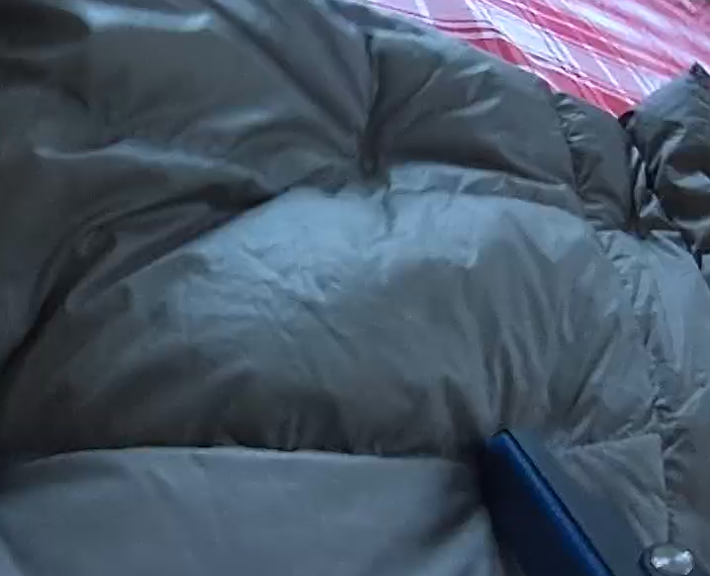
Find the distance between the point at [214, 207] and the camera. In camera coordinates, the point at [214, 207] has a depth of 12 centimetres.
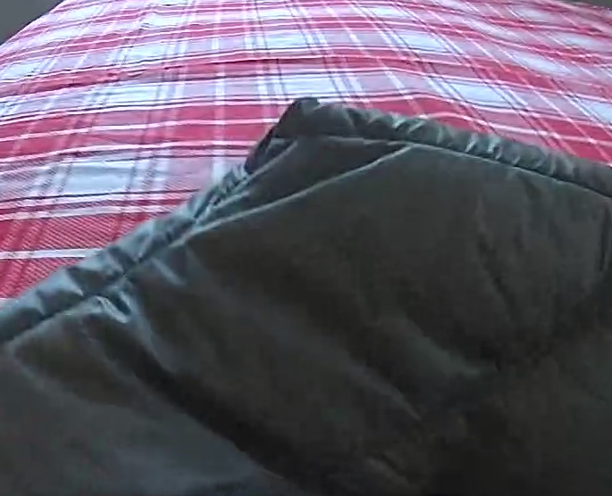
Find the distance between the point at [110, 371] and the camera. In camera coordinates, the point at [110, 371] has a depth of 11 centimetres.
